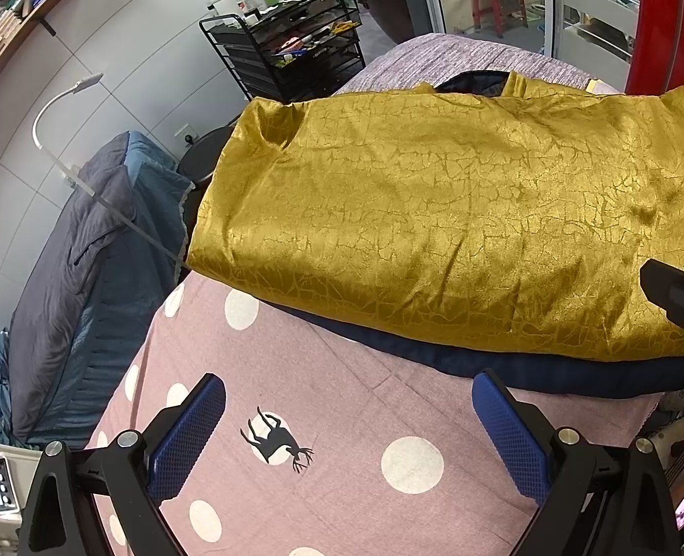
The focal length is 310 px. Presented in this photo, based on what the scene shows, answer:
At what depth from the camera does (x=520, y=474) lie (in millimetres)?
65

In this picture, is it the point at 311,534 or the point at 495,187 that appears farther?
the point at 311,534

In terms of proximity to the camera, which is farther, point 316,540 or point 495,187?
point 316,540

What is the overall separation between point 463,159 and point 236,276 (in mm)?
202

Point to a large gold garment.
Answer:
[451, 217]

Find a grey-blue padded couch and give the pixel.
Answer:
(77,273)

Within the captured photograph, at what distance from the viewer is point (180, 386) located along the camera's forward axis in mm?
414

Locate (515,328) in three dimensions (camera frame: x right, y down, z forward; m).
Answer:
(0.110, 0.032, 0.172)

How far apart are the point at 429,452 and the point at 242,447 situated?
0.233 meters

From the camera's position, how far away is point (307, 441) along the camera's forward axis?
1.025 ft

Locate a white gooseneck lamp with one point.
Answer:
[89,82]

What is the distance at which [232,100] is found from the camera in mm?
1172

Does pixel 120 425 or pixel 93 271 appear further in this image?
pixel 93 271

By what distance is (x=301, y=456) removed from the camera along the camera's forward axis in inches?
12.11

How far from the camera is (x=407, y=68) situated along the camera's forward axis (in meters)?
0.412

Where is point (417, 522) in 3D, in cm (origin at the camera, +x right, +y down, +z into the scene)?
(7.6, 24.8, 23.2)

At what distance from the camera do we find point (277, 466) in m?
0.312

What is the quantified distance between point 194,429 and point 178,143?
1425 millimetres

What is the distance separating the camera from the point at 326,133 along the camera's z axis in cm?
26.9

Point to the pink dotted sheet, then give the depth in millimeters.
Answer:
(350, 475), 279 millimeters

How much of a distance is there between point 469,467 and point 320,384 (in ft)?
0.613
